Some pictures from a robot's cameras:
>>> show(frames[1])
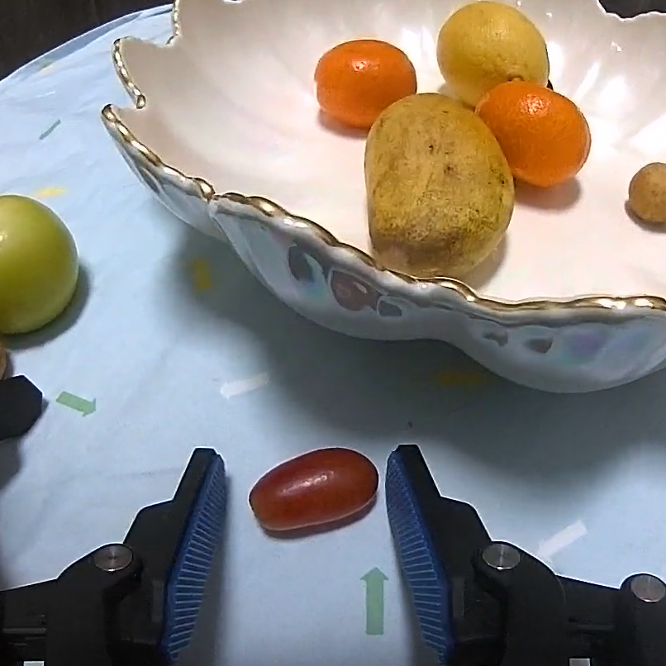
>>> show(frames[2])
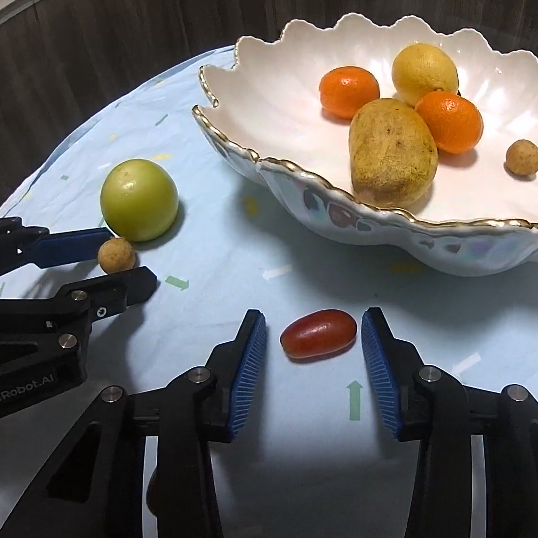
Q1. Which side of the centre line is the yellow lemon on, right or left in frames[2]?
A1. Right.

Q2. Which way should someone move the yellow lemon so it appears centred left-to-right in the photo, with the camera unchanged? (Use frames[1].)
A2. Left.

